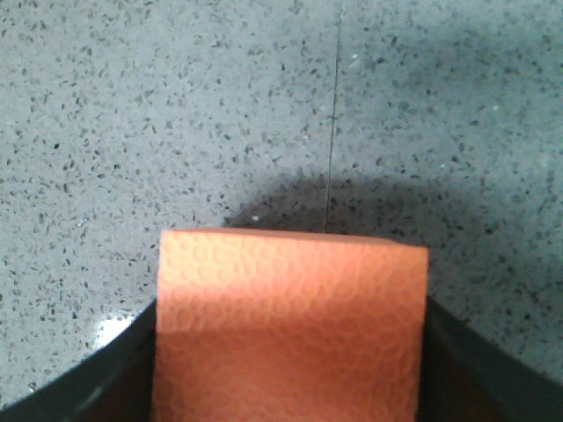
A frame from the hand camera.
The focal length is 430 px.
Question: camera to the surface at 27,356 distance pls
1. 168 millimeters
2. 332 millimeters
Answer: 1. 168 millimeters

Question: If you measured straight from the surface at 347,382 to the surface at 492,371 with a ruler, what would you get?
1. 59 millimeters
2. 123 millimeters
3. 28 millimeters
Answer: 3. 28 millimeters

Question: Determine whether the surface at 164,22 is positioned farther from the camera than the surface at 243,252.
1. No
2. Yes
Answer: 2. Yes

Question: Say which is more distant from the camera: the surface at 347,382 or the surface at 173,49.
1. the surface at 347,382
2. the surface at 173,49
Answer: 2. the surface at 173,49

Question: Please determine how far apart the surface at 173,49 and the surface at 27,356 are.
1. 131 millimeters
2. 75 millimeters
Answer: 1. 131 millimeters

